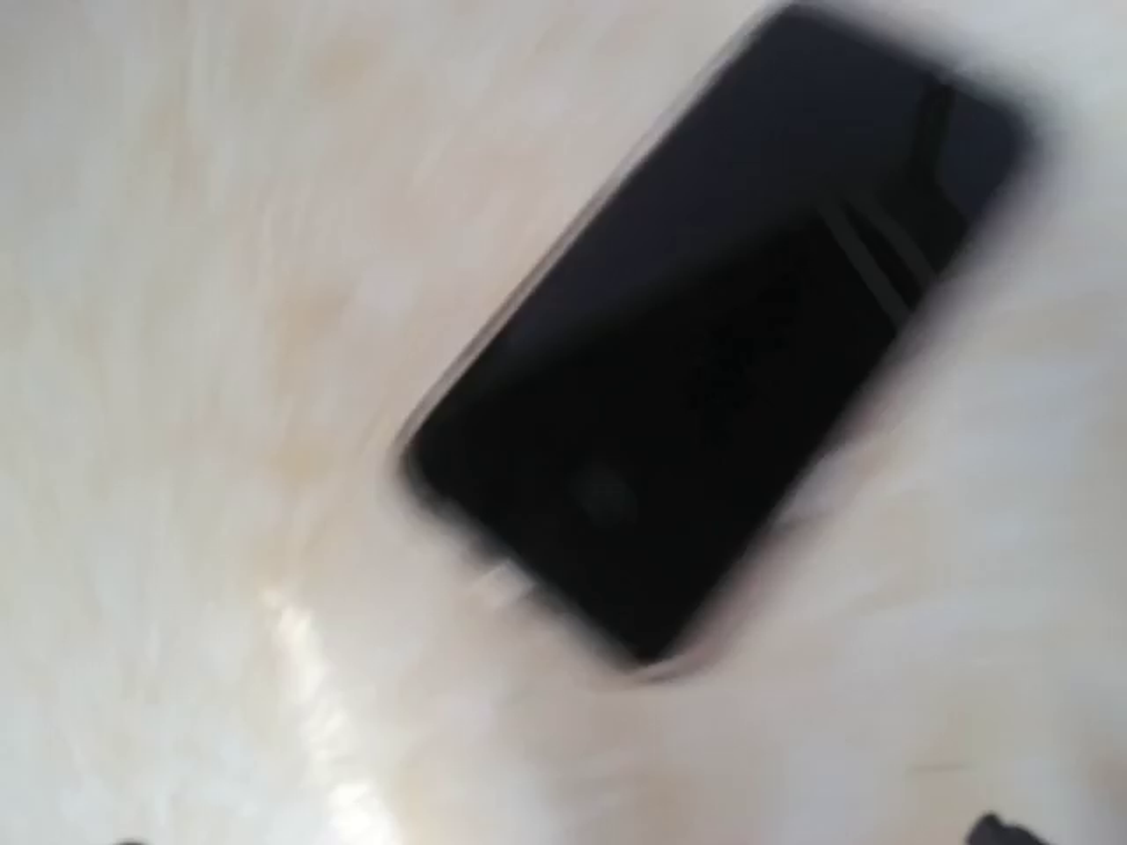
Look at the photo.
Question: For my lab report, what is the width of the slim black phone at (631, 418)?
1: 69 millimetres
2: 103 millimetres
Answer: 1: 69 millimetres

